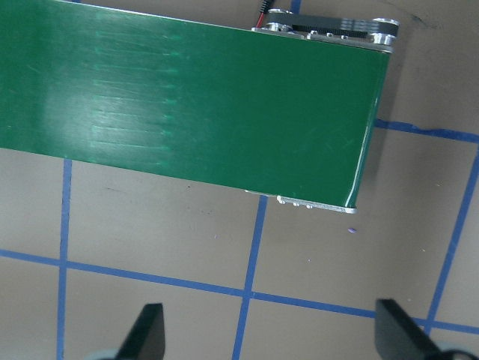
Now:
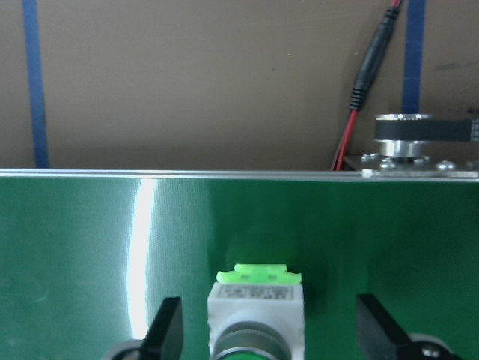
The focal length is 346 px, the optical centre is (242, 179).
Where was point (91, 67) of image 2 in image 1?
out of view
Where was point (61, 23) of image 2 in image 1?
out of view
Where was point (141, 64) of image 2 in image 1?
out of view
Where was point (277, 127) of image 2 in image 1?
[220, 18]
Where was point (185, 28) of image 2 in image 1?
out of view
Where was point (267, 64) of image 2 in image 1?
out of view
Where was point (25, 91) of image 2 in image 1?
out of view
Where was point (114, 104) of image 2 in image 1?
out of view
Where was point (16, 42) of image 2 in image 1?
out of view
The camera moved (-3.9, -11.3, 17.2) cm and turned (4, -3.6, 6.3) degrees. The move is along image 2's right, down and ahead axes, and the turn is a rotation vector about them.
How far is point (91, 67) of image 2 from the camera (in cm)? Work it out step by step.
Same point in image 1: out of view, so can't triangulate
Depth ~ 21.8 cm
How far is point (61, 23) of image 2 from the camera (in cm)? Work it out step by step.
Same point in image 1: out of view, so can't triangulate
Depth ~ 21.5 cm
